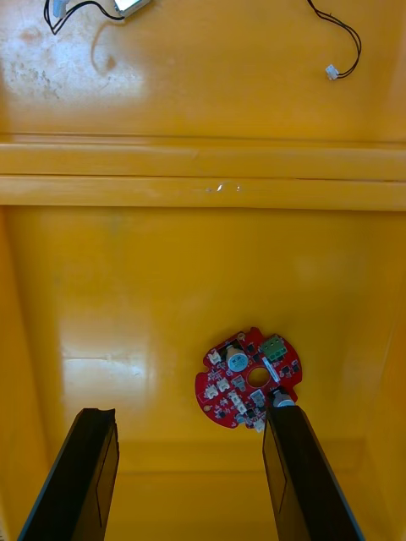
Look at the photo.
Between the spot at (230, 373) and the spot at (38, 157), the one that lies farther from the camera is the spot at (230, 373).
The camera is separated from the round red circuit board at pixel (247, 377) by 0.27 m.
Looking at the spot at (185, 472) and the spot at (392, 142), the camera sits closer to the spot at (392, 142).
